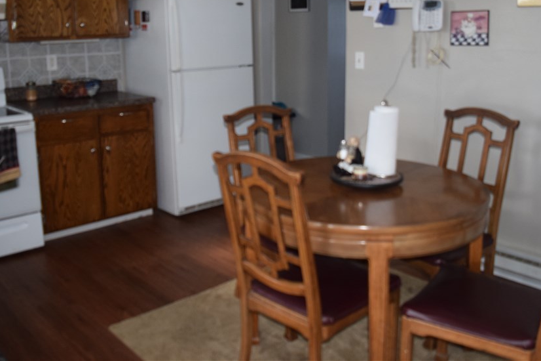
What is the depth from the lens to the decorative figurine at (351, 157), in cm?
256.5
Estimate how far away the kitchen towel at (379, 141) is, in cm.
255.1
